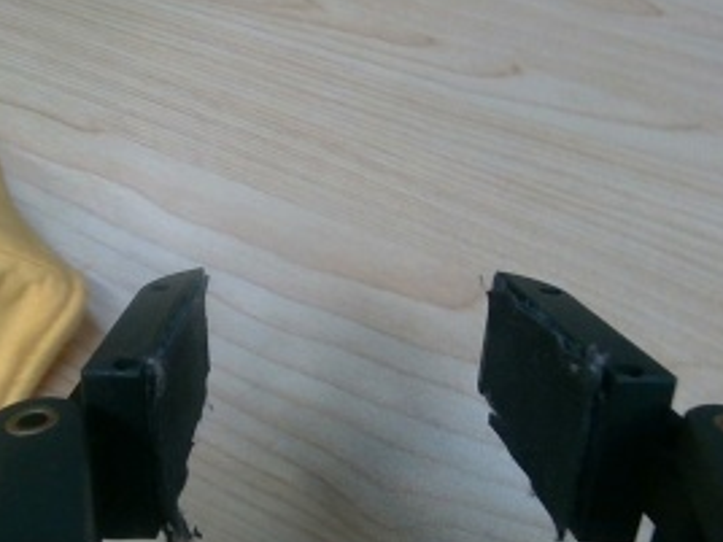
What's the depth of the point at (4,324) in this frame? Round it. Reply in plain English.
From the viewpoint of this photo, the point at (4,324) is 5 in away.
Find the depth of the point at (49,138). Round it. Reply in plain English.
The range from the camera to the point at (49,138) is 7 in.
In terms of depth, which comes first from the camera: the point at (575,359) or the point at (411,335)? Reply in plain English.
Comparing how far the point at (575,359) and the point at (411,335) are from the camera, the nearer is the point at (575,359).
I'd like to know the distance between the point at (49,138) and the point at (406,513). Round it. Reply in plain English.
The distance separating the point at (49,138) and the point at (406,513) is roughly 6 in.
